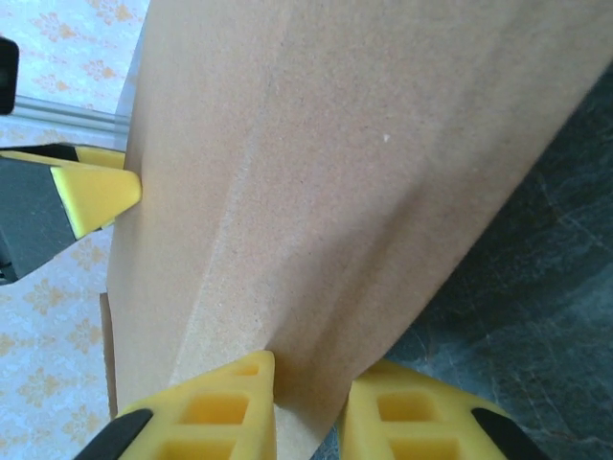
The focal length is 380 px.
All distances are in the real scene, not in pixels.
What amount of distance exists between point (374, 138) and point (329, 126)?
15 mm

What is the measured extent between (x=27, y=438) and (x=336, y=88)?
0.740 m

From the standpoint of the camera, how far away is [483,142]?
66mm

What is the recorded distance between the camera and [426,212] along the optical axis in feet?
0.238

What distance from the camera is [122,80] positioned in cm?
63.8

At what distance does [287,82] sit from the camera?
103mm

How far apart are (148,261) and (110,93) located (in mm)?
597

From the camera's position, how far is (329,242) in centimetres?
9.1

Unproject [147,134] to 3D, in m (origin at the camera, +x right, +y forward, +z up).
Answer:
(-0.094, 0.214, 0.053)

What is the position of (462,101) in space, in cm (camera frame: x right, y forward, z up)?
(2.7, 6.7, 2.3)

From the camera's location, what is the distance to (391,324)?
0.258 ft

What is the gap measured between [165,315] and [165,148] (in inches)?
3.23

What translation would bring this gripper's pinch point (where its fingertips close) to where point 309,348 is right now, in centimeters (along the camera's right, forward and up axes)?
(-0.1, 0.1, 0.5)

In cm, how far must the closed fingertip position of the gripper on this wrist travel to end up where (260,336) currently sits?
2.5

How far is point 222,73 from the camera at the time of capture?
0.136 metres

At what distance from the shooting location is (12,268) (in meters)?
0.179

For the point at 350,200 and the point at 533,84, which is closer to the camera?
the point at 533,84

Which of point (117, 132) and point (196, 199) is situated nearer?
point (196, 199)

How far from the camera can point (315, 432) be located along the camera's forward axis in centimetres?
9.2

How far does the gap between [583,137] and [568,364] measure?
47mm

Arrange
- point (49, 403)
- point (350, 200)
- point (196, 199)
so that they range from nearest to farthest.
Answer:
point (350, 200), point (196, 199), point (49, 403)

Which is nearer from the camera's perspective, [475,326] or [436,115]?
[436,115]

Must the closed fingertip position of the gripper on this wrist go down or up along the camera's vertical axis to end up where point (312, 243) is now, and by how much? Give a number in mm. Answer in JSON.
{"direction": "up", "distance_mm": 31}

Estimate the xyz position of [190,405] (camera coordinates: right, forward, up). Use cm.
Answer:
(-2.2, 6.7, -3.2)

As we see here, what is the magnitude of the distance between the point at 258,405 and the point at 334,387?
28 mm

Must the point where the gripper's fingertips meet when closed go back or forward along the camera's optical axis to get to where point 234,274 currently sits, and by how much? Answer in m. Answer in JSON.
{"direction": "forward", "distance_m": 0.033}

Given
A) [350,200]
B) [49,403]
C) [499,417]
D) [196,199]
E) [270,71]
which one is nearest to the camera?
[499,417]
